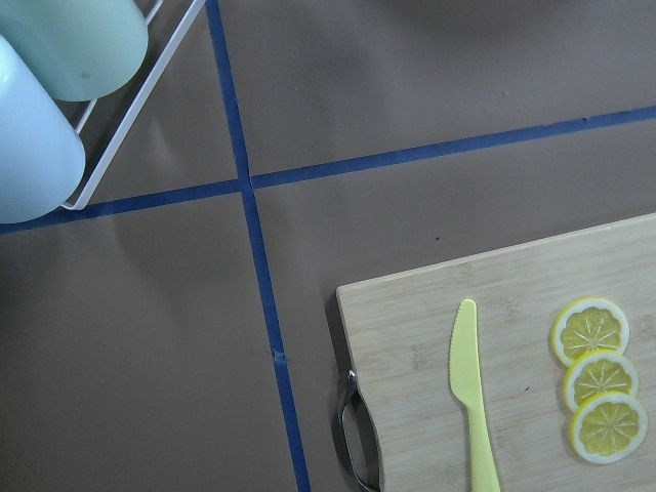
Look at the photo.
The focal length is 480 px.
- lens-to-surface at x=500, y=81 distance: 14 inches.
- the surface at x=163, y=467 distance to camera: 14 inches.
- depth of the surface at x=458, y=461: 14 inches.
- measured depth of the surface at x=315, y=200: 14 inches.
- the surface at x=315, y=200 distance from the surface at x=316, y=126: 2 inches.
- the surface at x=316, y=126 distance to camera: 14 inches.
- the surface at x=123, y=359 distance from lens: 14 inches.
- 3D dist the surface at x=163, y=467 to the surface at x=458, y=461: 9 inches.
